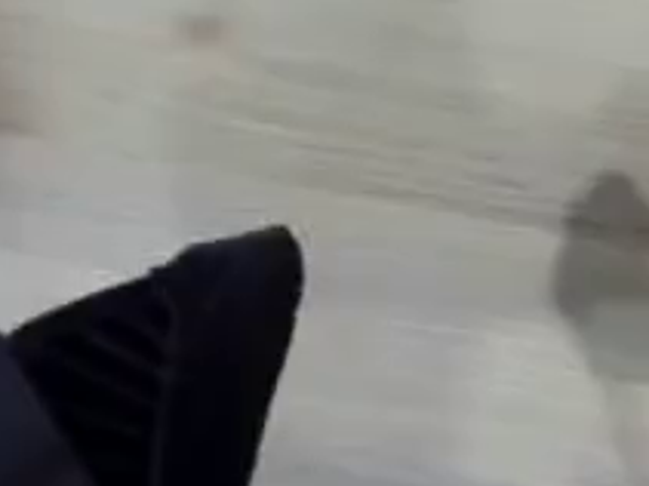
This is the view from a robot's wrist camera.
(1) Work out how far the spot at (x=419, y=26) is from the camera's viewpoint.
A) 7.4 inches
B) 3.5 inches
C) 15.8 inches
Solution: C
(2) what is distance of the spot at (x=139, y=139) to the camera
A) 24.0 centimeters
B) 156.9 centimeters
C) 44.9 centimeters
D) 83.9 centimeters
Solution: C
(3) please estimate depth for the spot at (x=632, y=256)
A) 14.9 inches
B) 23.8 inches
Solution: A
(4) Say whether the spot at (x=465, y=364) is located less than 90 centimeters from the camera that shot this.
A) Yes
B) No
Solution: A
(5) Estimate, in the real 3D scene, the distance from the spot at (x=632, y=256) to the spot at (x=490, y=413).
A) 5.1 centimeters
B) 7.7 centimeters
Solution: B
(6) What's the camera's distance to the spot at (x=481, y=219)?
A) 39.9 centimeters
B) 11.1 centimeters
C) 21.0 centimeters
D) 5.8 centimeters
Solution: A
